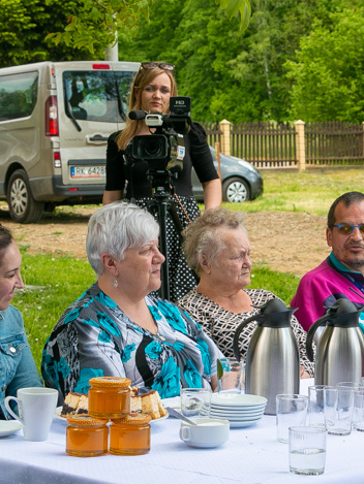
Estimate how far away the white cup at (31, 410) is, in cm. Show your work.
Opposite edges: (31, 387), (31, 440)
Actual size: about 14.3 cm
Size in the image = 440 - 387 = 53 px
Focal length: about 880 px
Distance = focal length * actual size / size in the image = 880 * 14.3 / 53 = 237.4 cm
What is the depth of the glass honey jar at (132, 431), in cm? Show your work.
Opposite edges: (131, 412), (131, 455)
Actual size: about 10.8 cm
Size in the image = 455 - 412 = 43 px
Distance = focal length * actual size / size in the image = 880 * 10.8 / 43 = 221.0 cm
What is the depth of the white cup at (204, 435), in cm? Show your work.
Opposite edges: (179, 433), (229, 433)
Actual size: about 12.9 cm
Size in the image = 229 - 179 = 50 px
Distance = focal length * actual size / size in the image = 880 * 12.9 / 50 = 227.0 cm
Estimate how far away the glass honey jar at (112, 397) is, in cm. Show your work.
Opposite edges: (88, 397), (130, 397)
Actual size: about 11.0 cm
Size in the image = 130 - 88 = 42 px
Distance = focal length * actual size / size in the image = 880 * 11.0 / 42 = 230.5 cm
